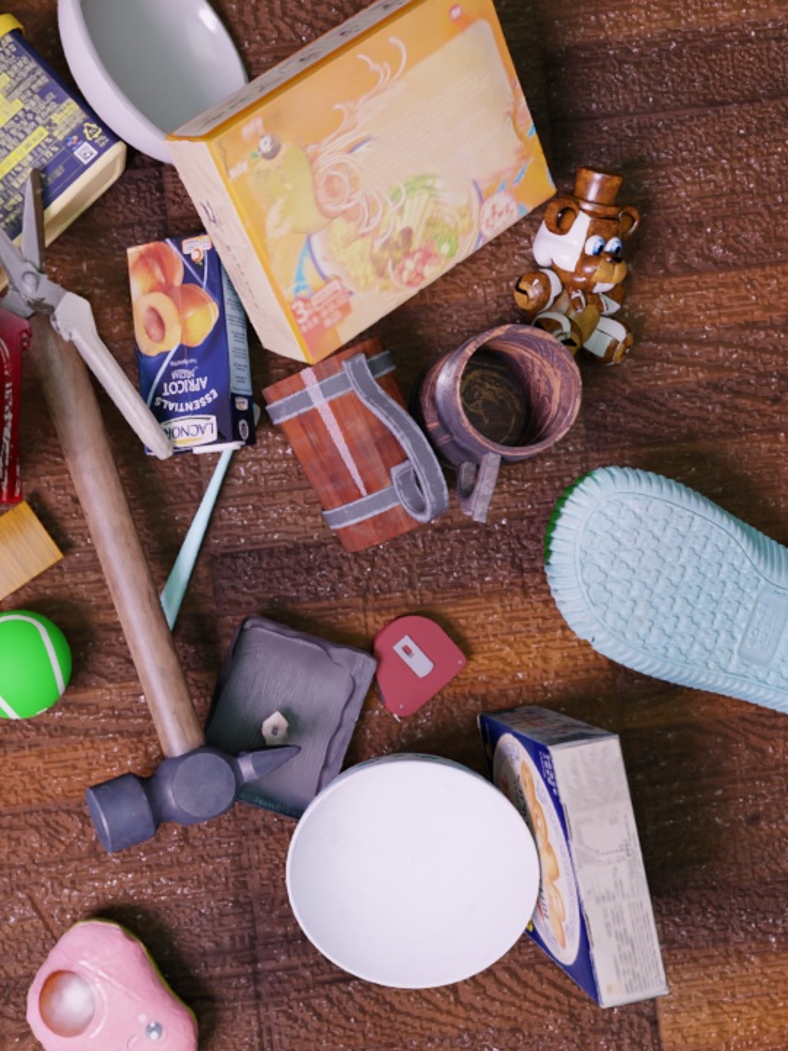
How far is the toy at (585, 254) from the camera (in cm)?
82.2
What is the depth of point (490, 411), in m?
0.76
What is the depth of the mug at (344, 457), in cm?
79.7
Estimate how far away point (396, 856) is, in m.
0.77
